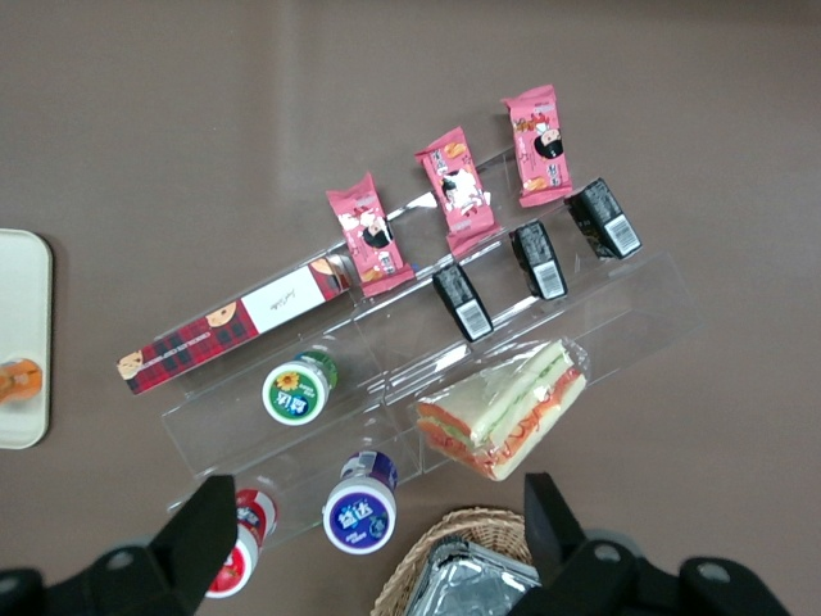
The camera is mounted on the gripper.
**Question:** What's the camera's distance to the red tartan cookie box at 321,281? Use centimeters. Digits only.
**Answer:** 48.1

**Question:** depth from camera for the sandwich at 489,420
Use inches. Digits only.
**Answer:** 13.9

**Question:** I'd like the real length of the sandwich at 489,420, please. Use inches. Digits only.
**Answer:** 5.7

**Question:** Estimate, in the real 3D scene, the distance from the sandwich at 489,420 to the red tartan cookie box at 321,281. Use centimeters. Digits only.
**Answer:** 22.0

